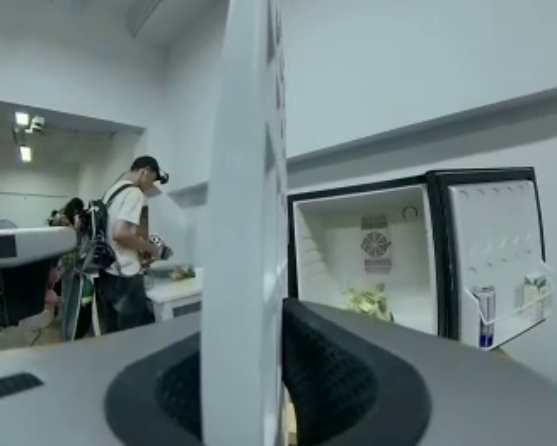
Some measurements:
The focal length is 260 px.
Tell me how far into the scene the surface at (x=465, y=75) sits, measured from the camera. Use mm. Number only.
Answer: 799
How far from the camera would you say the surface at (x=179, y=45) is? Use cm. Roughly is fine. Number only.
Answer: 226
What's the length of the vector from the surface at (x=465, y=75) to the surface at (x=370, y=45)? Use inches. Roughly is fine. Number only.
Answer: 19
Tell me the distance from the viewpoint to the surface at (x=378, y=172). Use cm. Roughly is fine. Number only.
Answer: 122
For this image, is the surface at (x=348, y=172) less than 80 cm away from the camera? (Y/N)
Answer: N
